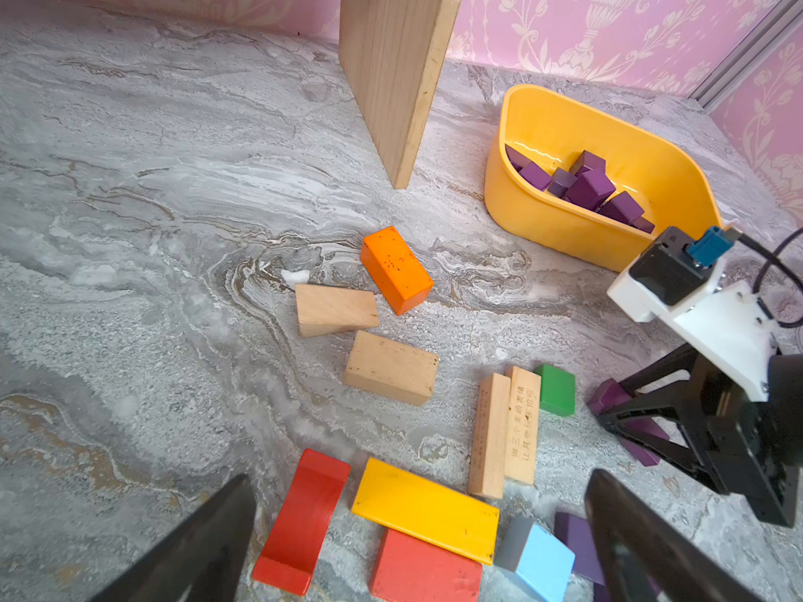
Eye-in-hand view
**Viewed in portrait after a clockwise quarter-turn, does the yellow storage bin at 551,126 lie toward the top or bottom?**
bottom

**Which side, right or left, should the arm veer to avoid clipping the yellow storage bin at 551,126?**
left

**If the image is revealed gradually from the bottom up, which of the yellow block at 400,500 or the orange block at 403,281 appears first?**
the yellow block

